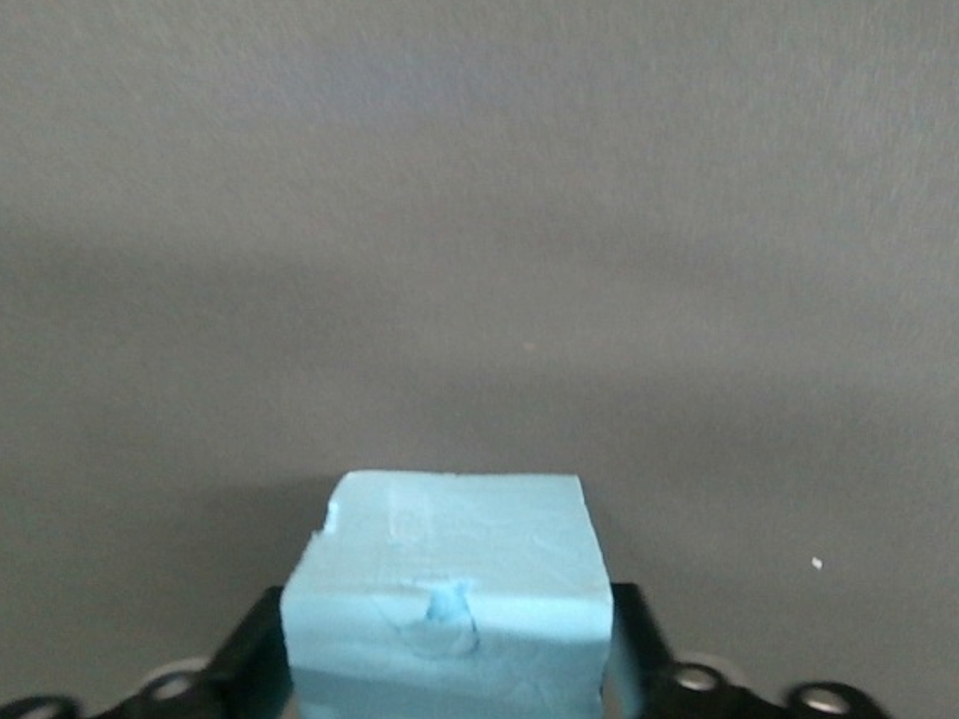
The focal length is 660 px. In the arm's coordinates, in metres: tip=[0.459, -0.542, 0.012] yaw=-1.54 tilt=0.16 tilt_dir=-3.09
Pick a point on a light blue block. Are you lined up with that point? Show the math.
Light blue block: at (448, 628)
Going straight down, the gripper lands at: (455, 637)
Offset right in the image ≈ 0.002 m
Offset up in the image ≈ 0.027 m
Image right, in the arm's axes = (cos(yaw), sin(yaw)) = (cos(-1.54), sin(-1.54)) = (0.031, -1.000)
Image up, in the arm's axes = (-sin(yaw), cos(yaw)) = (1.000, 0.031)
Move = offset right × image right + offset up × image up = 0.002 × (0.031, -1.000) + 0.027 × (1.000, 0.031) = (0.027, -0.001) m
Target = tip + move = (0.459, -0.542) + (0.027, -0.001) = (0.486, -0.543) m
Distance to move = √(0.027² + (-0.001)²) = 0.027 m
Lined up (within 0.02 m)? 0.027 ≥ 0.02, so no
